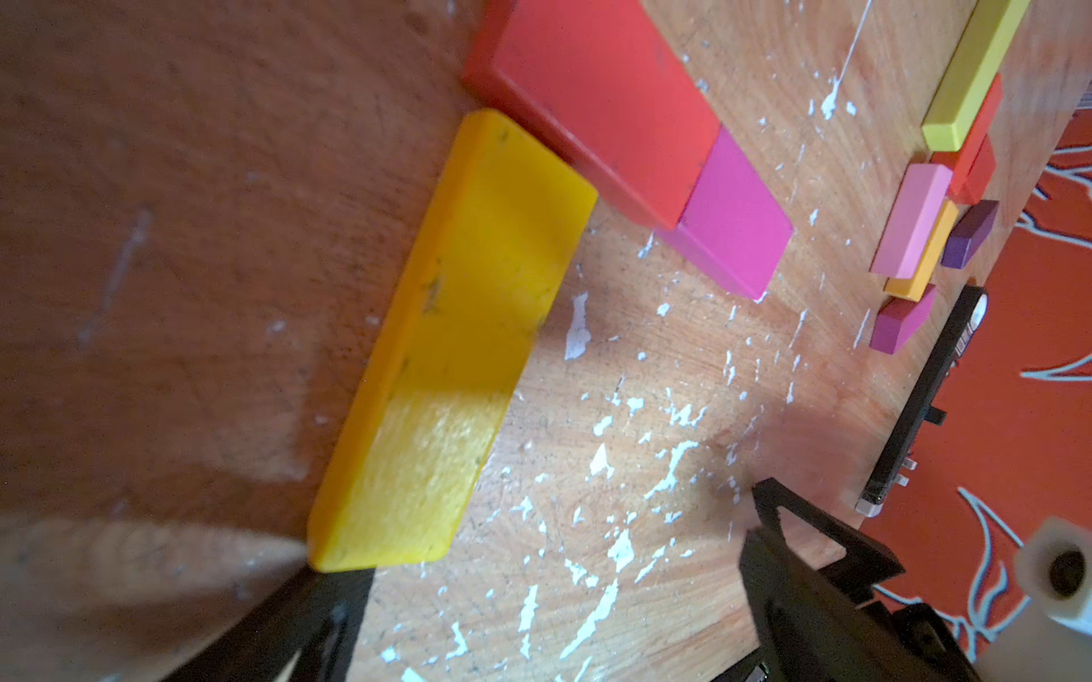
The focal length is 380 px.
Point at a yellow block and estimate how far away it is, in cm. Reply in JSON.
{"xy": [454, 349], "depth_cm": 7.8}
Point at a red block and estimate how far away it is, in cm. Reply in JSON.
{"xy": [596, 105], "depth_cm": 7.8}
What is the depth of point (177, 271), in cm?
6.1
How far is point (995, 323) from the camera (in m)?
0.522
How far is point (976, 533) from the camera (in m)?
0.499
